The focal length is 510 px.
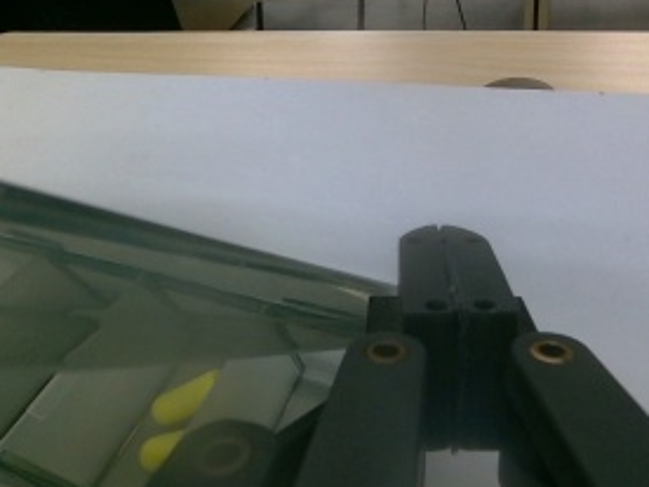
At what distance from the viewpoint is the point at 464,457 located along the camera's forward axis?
15.3 cm

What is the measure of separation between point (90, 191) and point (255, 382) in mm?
178

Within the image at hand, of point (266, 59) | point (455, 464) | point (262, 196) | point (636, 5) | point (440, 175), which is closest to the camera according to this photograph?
point (455, 464)

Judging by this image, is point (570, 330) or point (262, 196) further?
point (262, 196)

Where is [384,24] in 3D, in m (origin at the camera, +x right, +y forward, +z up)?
(0.204, 1.692, 0.735)

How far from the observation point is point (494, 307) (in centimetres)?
7.9

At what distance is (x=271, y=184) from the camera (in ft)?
0.85

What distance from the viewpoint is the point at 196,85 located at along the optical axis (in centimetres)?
34.9

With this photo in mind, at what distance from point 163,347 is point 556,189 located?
16.9cm

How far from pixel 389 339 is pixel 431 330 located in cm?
1.0

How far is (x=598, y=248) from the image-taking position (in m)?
0.19

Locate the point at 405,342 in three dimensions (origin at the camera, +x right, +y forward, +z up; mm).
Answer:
(12, 72, -14)

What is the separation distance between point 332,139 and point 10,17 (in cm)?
96.8

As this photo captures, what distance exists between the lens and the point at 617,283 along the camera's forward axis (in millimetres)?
176

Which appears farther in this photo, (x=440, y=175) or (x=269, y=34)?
(x=269, y=34)

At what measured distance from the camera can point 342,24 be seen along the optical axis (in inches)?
70.81

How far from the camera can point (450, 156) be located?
9.58 inches

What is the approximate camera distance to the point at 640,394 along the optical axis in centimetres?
15.0

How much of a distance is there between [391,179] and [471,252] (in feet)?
0.47

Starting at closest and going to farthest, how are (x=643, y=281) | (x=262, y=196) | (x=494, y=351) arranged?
(x=494, y=351) → (x=643, y=281) → (x=262, y=196)

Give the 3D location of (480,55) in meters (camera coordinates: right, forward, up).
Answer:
(0.106, 0.334, 0.128)

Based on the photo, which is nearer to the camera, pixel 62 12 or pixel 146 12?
pixel 62 12

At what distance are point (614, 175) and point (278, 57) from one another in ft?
0.90
